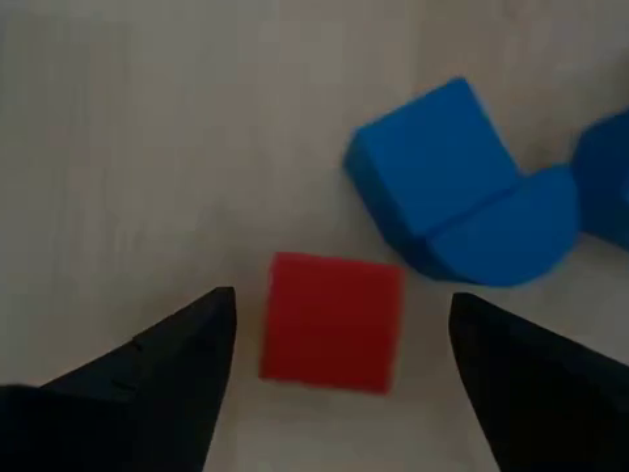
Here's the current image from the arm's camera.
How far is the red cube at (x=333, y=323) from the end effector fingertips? 0.5 inches from the fingertips.
